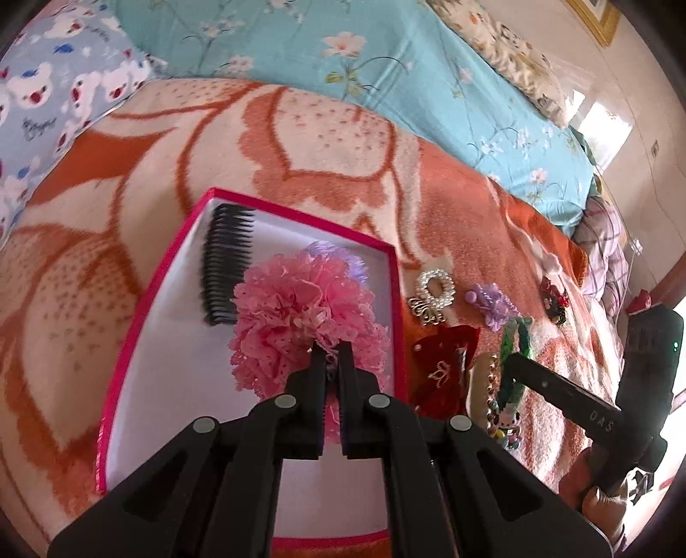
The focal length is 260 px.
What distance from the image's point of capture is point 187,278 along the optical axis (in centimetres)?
20.5

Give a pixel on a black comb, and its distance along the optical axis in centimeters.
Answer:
[225,262], 22.3 centimeters

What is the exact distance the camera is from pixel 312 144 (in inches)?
14.10

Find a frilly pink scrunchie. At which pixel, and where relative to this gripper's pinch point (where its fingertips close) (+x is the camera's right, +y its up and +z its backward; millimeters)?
[299, 322], offset (-13, 17, 16)

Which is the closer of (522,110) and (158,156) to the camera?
(158,156)

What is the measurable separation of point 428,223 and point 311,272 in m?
0.323

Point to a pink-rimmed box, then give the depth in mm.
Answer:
[171,336], 176 mm

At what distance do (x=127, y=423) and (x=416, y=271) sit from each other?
358 mm

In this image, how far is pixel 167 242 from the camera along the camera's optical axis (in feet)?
0.723

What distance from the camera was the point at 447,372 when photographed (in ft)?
0.781

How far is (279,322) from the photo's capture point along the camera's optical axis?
12.0 centimetres

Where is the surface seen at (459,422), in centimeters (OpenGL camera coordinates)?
(3.9, -4.3, -6.5)

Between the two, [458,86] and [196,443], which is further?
[458,86]

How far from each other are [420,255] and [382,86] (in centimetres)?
30.4

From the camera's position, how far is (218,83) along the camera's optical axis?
314 millimetres

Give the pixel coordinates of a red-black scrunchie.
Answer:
[555, 300]

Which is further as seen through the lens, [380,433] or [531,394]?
[531,394]

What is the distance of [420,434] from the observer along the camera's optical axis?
6.2 centimetres

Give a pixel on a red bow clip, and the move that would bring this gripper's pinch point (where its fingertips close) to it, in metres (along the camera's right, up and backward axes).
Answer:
(441, 360), offset (0.118, -0.049, -0.122)

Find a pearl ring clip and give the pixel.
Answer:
(435, 287)

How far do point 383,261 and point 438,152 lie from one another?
283 millimetres

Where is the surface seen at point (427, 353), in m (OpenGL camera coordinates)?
(0.107, -0.080, -0.269)

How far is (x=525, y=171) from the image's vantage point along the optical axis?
49.8 cm
